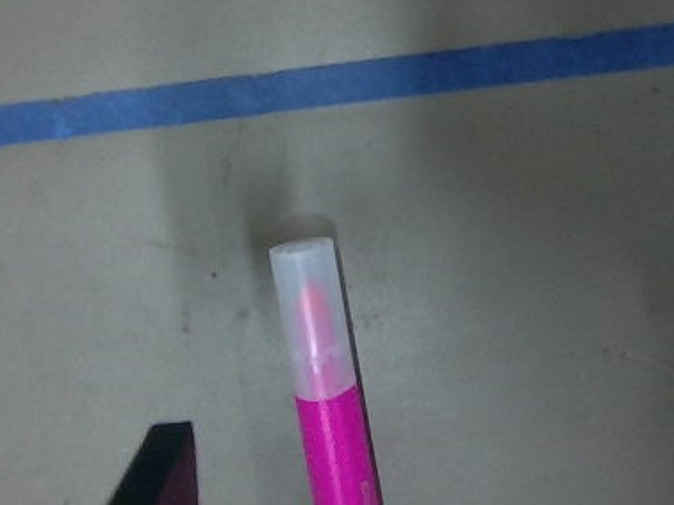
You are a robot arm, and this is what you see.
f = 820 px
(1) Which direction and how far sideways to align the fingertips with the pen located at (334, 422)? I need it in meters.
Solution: Left 0.023 m.
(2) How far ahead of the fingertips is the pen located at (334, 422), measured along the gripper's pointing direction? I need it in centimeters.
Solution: Around 3.1 cm.
